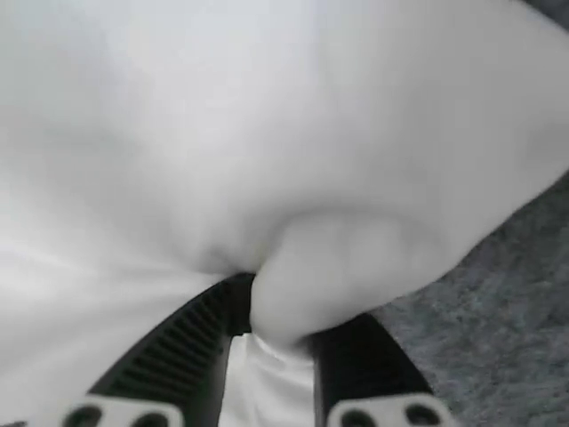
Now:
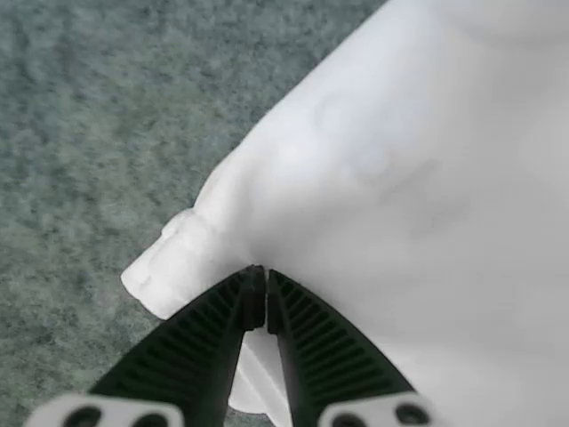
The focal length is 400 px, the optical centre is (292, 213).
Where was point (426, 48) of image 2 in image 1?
out of view
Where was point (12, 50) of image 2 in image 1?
out of view
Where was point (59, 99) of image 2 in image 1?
out of view
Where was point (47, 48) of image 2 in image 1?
out of view
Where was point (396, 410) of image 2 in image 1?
on the gripper
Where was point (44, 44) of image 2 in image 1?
out of view
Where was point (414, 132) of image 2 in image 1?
out of view
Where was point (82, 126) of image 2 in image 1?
out of view
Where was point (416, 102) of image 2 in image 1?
out of view
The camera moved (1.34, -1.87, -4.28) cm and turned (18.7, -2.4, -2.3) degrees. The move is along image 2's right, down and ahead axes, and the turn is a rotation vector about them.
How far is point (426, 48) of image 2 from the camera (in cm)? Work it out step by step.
Match in image 1: out of view, so can't triangulate
Depth ≈ 12.1 cm
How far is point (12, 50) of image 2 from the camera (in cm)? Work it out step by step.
Match in image 1: out of view, so can't triangulate
Depth ≈ 11.8 cm
